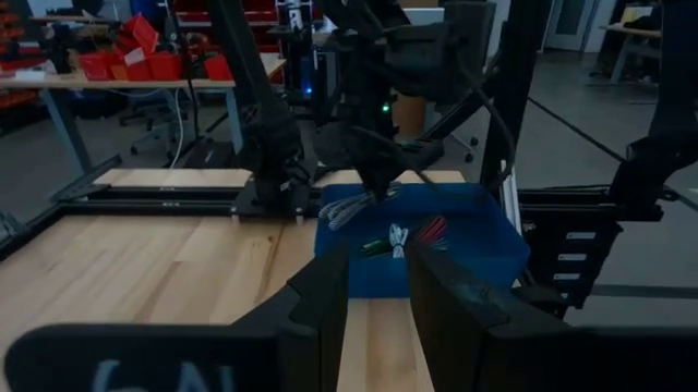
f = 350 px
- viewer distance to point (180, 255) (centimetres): 51
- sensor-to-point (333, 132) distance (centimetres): 41
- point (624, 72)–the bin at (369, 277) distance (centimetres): 567
